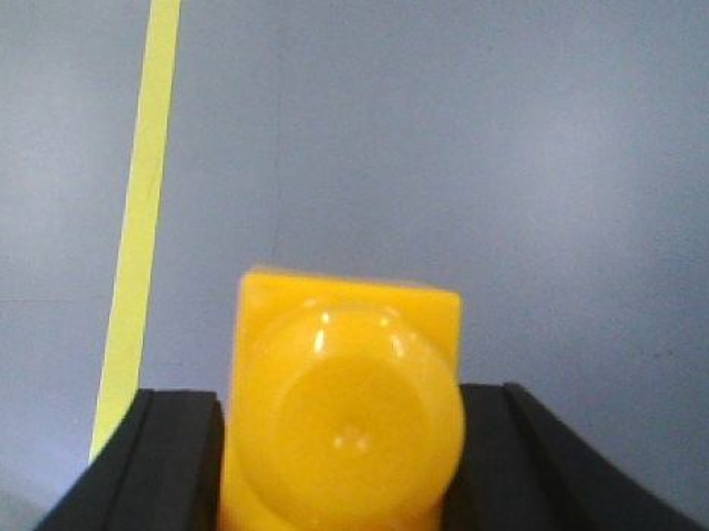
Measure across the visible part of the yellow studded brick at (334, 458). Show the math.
Real size ≈ 3.3 cm
Endpoints: (225, 448), (455, 470)
Apparent size = √((455 - 225)² + (470 - 448)²) = 231 px
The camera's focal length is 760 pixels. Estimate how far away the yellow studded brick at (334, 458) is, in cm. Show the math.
Distance from the camera = focal length · real size / apparent size = 760 · 3.3 / 231 = 10.9 cm
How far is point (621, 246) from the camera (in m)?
1.273
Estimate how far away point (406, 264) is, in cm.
125.0
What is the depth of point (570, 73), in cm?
142.3
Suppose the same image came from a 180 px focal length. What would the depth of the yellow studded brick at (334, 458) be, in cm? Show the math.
Distance from the camera = focal length · real size / apparent size = 180 · 3.3 / 231 = 2.6 cm
